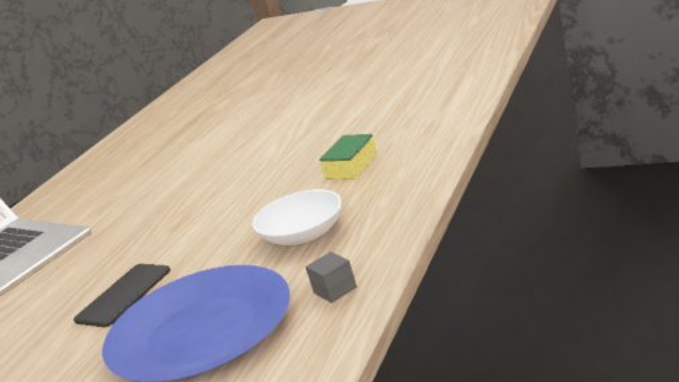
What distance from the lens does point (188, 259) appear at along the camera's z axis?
1.27 meters

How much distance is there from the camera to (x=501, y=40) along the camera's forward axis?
5.998ft

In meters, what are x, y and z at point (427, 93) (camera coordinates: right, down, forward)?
(0.173, -0.191, 1.652)

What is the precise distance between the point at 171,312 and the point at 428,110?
67.0cm

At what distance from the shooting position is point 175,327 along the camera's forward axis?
1.09 meters

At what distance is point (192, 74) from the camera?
2.24 m

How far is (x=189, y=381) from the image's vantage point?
0.98m

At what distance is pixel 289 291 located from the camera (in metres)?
1.06

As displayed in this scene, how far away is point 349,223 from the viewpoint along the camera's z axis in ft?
4.06

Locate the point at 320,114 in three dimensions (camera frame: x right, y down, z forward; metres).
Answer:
(-0.039, -0.154, 1.700)

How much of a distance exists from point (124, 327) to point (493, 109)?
0.76m

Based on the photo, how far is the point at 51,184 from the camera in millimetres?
1738
